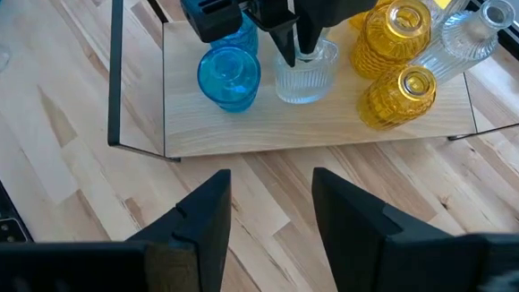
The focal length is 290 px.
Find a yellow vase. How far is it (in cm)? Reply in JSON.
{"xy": [397, 98], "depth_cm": 29.5}
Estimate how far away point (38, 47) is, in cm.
47.9
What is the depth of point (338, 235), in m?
0.08
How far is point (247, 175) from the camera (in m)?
0.42
